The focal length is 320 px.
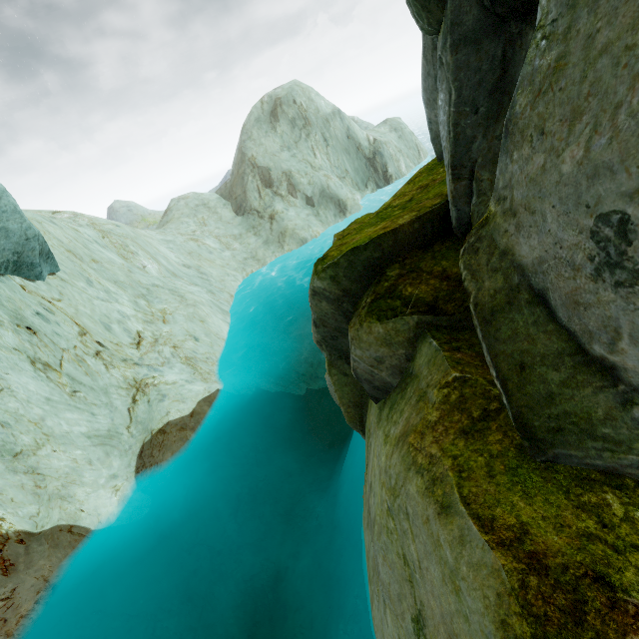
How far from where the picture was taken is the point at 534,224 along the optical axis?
246 centimetres

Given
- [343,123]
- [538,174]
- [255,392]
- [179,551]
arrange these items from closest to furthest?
1. [538,174]
2. [179,551]
3. [255,392]
4. [343,123]

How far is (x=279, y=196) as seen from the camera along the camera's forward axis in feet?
106

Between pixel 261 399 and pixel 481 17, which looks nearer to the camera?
pixel 481 17

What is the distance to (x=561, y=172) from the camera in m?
2.14

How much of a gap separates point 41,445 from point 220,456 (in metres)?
6.41

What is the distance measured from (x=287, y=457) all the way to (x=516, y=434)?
13476mm

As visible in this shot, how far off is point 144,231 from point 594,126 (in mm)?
29960

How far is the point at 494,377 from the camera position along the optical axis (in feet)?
9.67

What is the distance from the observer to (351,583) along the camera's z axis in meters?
9.12

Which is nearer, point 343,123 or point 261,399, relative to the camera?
point 261,399

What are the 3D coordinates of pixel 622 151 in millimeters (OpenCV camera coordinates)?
(1656, -919, 1746)

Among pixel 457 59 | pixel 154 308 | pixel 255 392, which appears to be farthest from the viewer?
pixel 154 308

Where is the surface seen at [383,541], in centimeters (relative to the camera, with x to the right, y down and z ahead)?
(91, 314, 452)

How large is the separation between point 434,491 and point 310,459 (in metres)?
13.0

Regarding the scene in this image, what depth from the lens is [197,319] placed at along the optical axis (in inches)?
749

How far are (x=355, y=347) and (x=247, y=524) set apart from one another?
10191mm

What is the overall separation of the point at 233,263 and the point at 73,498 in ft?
68.7

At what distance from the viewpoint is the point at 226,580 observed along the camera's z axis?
35.9 ft

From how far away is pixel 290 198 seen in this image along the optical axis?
3219cm

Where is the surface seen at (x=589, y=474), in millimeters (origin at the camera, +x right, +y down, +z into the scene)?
(2055, 1182, 2432)

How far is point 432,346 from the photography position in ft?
14.7

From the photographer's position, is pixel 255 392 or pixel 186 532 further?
pixel 255 392
